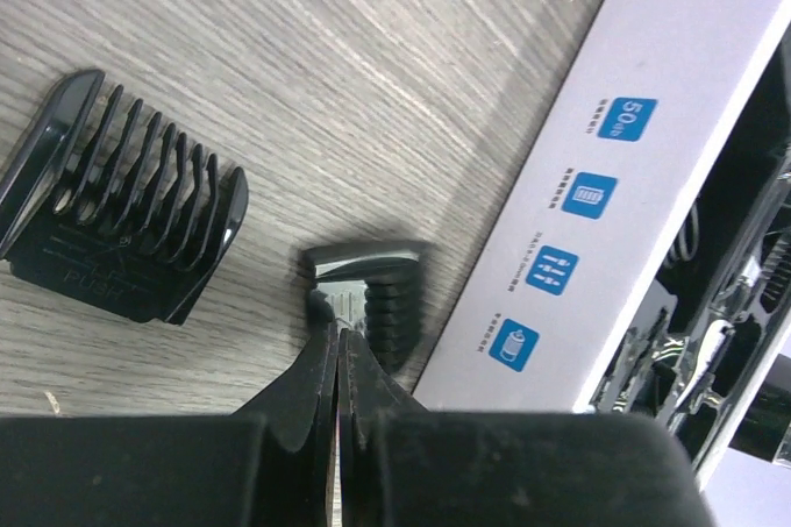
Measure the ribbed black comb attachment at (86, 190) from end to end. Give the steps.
Real size ≈ 4.7 cm
Edges: (17, 148), (214, 268)
Size in the image = √((214 - 17)² + (268 - 148)²) = 231 px
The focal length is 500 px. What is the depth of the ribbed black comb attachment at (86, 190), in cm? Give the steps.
Depth = focal length × real size / size in the image = 500 × 4.7 / 231 = 10.2 cm
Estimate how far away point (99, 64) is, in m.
0.105
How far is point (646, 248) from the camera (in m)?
0.158
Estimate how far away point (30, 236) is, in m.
0.099
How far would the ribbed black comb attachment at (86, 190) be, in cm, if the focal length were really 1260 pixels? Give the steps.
Depth = focal length × real size / size in the image = 1260 × 4.7 / 231 = 25.6 cm
